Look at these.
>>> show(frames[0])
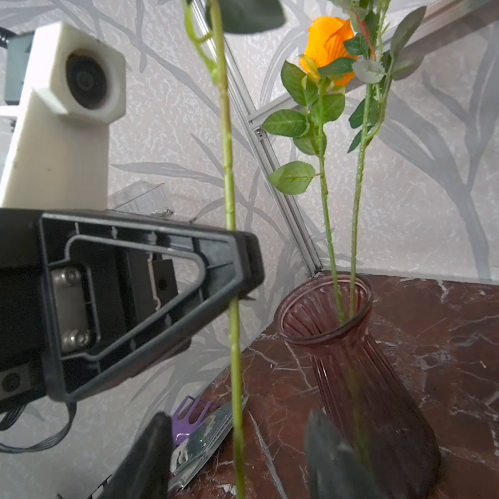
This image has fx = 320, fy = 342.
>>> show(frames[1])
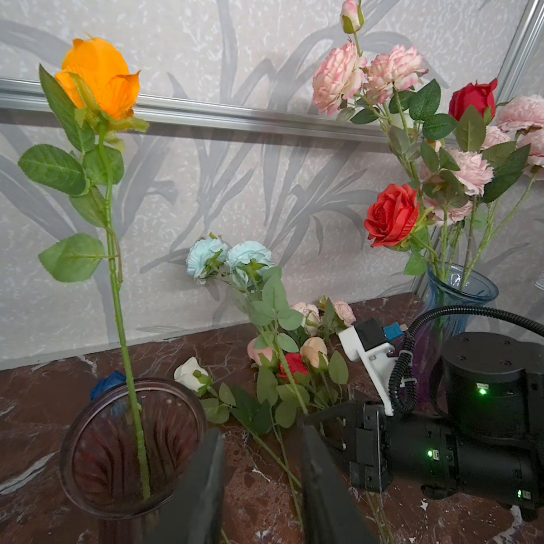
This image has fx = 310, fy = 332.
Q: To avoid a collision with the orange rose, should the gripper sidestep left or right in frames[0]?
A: left
